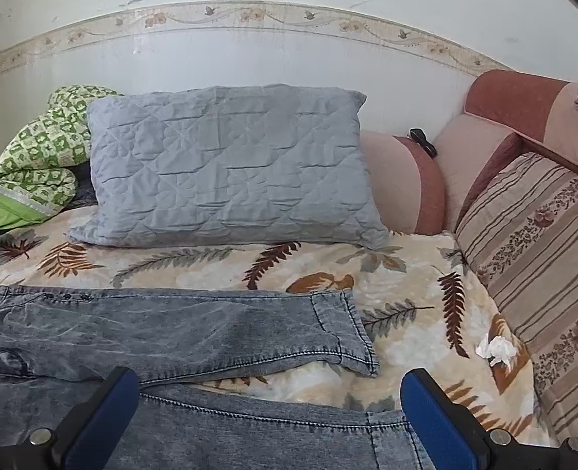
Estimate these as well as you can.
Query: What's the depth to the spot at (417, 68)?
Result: 896 millimeters.
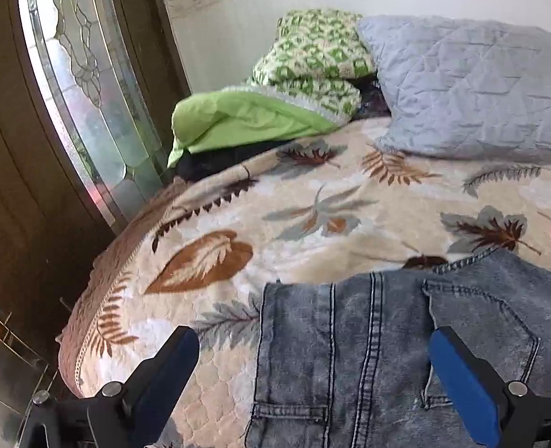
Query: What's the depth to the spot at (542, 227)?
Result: 294 millimeters.
